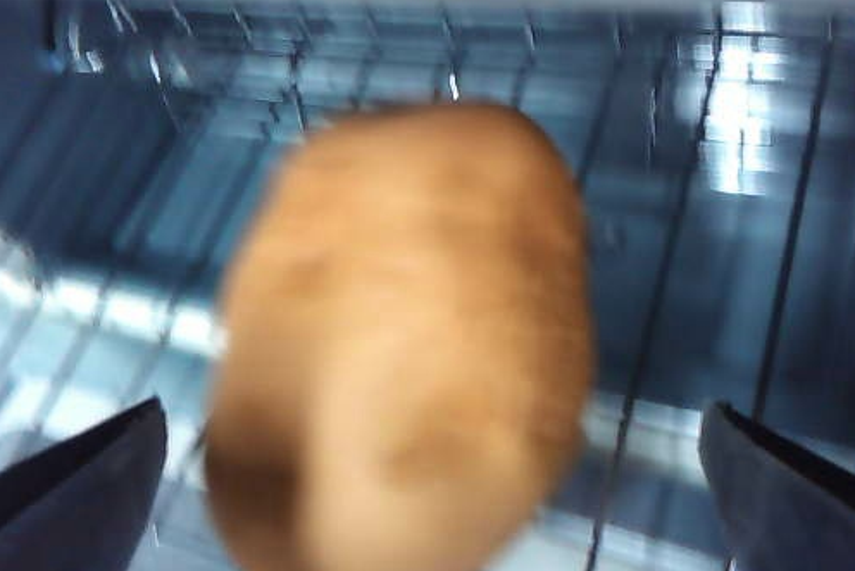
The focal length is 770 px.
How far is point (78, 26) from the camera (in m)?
0.264
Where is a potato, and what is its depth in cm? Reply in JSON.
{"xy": [400, 357], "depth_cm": 9.9}
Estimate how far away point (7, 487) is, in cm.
7.5
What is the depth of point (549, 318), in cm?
10.9
